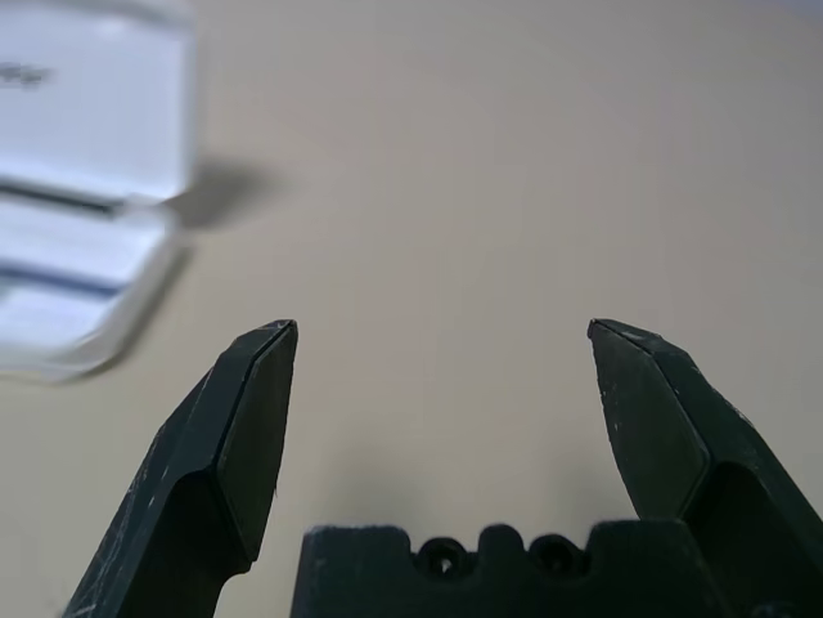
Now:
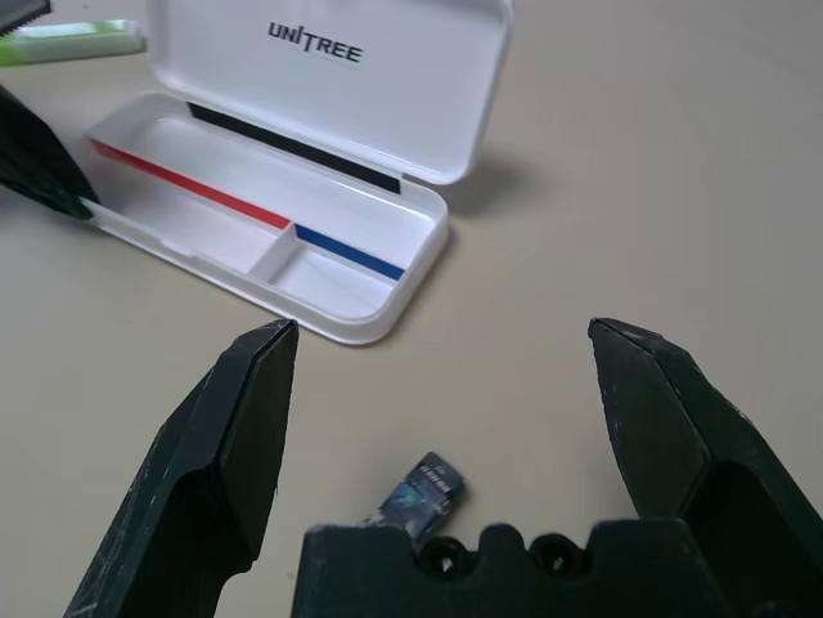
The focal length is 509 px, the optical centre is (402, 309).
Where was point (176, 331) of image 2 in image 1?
out of view
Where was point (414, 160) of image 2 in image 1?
[122, 182]
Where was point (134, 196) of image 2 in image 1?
out of view
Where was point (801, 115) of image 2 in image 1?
[495, 110]
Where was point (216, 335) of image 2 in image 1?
out of view
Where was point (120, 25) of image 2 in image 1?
out of view
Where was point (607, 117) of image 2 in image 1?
[332, 123]
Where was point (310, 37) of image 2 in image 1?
out of view
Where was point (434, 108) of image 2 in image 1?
[128, 120]
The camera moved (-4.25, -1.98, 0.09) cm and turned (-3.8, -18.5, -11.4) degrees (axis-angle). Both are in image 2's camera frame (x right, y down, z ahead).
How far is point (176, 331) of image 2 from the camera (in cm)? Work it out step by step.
Same point in image 1: out of view, so can't triangulate
Depth ≈ 21.2 cm
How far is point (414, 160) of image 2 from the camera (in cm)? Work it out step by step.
Same point in image 1: (122, 182)
Lens distortion: small
Corrected for the turn = (122, 182) rotated by (3.8, 18.5, 11.4) degrees = (335, 127)
Shift in x = 335 - 414 = -79 px
Pixels from centre = 335 - 402 = -67 px
Depth = (focal length × move right - pixels from centre × move ahead) / shift = (509 × (-4.25) - (-67) × 0.09) / (-79) = (-2163.25 - (-6.03)) / (-79) = -2157.22 / (-79) = 27.3 cm
